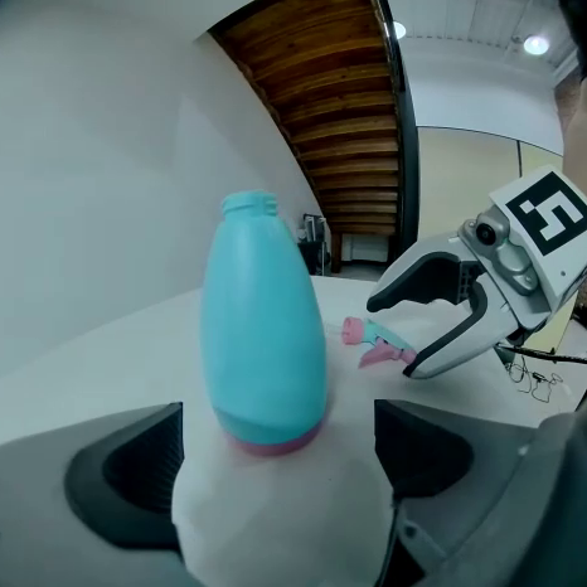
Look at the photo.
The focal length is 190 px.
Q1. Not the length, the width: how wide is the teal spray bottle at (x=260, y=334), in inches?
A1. ~2.5 in

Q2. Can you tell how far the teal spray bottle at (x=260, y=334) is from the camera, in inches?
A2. ~3.4 in

